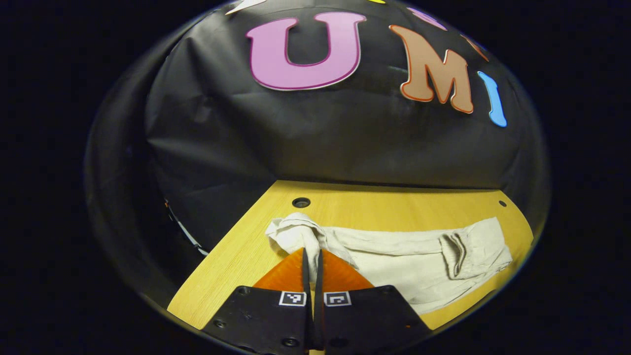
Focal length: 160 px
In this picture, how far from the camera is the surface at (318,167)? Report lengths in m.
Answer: 0.458 m
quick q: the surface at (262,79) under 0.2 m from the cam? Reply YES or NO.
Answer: NO
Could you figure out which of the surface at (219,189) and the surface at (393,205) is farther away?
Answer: the surface at (219,189)
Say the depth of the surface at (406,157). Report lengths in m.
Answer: 0.389 m
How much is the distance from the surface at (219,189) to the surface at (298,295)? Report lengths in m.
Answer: 0.559 m
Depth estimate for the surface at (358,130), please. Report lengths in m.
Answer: 0.361 m
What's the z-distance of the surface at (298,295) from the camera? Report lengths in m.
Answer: 0.064 m
